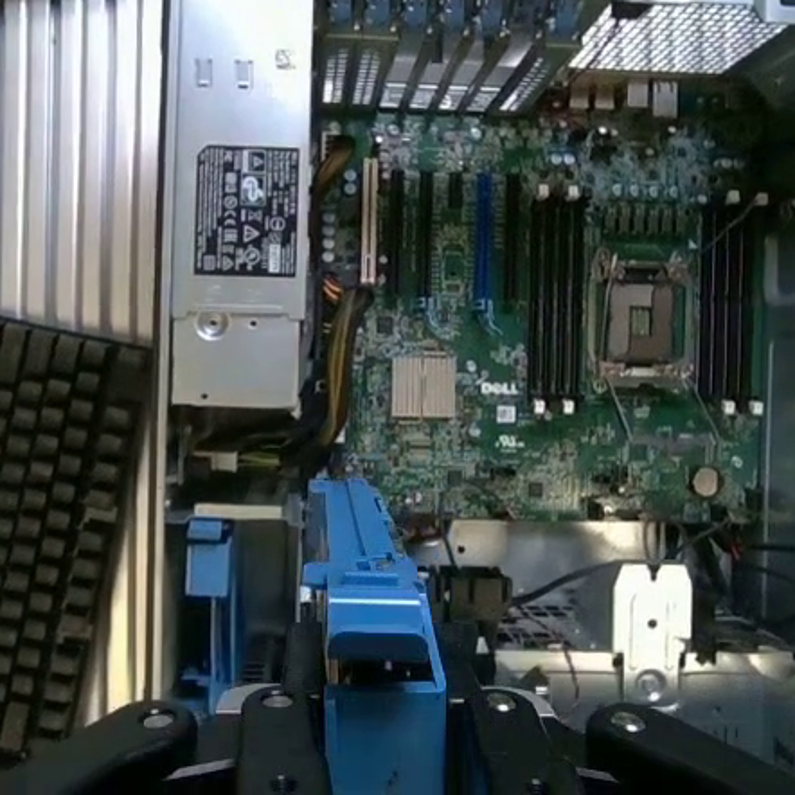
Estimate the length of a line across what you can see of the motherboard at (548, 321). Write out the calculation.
True size ≈ 28.4 cm
Edge pixels: (536, 118), (561, 519)
Size in pixels = √((561 − 536)² + (519 − 118)²) = 402 px
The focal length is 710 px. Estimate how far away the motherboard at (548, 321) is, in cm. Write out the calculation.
Distance = focal length × true size / size in pixels = 710 × 28.4 / 402 = 50.2 cm
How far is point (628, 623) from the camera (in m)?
0.420
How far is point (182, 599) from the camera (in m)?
0.382
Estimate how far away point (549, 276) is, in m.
0.498
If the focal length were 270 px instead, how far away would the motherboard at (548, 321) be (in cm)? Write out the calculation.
Distance = focal length × true size / size in pixels = 270 × 28.4 / 402 = 19.1 cm
